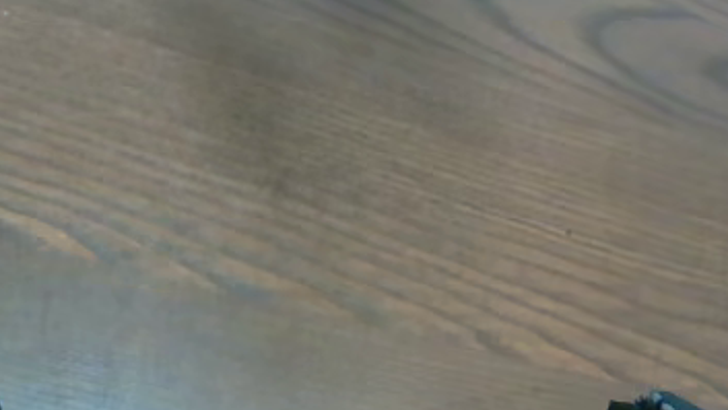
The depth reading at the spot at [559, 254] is 47.1 cm.
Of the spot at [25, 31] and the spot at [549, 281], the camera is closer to the spot at [25, 31].
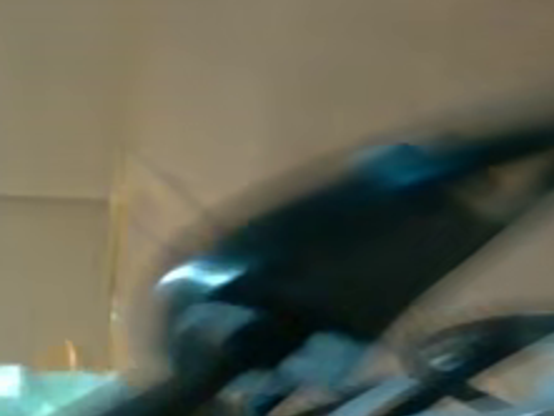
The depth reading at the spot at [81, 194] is 93.7 cm.
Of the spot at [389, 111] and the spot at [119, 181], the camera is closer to the spot at [389, 111].
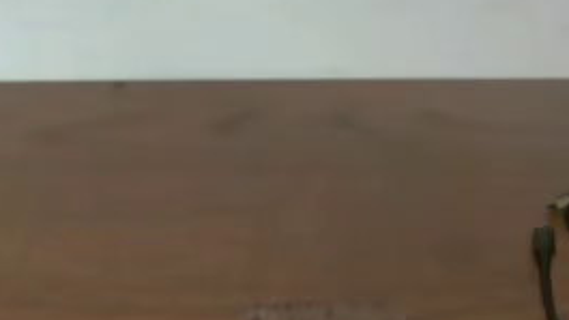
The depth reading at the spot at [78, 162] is 48.6 cm.
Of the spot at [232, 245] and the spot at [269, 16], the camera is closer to the spot at [232, 245].
